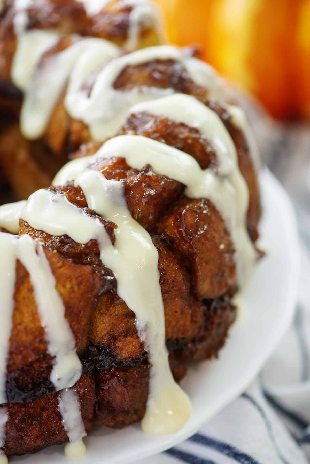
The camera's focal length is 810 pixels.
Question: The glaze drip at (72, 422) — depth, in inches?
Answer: 10.2

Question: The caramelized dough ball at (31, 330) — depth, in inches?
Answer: 9.6

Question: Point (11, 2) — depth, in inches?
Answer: 14.9

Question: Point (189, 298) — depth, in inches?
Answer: 10.9

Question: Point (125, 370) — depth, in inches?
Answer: 10.4

